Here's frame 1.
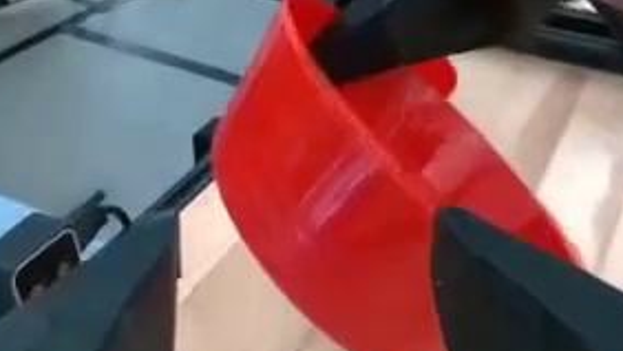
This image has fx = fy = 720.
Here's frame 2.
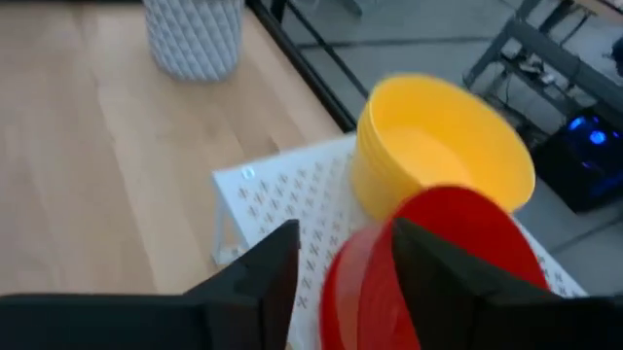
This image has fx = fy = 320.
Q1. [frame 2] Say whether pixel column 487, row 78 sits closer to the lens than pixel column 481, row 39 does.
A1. yep

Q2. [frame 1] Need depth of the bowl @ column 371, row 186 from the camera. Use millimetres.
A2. I'd say 141mm.

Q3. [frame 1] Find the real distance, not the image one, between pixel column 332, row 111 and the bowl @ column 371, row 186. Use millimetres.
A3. About 17mm apart.

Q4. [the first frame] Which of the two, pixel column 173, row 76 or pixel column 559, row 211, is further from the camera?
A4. I think pixel column 173, row 76.

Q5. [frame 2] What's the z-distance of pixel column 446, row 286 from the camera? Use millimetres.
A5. About 70mm from the camera.

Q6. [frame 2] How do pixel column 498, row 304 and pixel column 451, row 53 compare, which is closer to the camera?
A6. Pixel column 498, row 304 is closer.

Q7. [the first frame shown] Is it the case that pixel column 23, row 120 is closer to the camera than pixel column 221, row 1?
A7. yep

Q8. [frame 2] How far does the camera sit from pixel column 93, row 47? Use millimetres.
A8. Somewhere near 448mm.

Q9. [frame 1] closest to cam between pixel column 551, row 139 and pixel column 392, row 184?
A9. Closer: pixel column 392, row 184

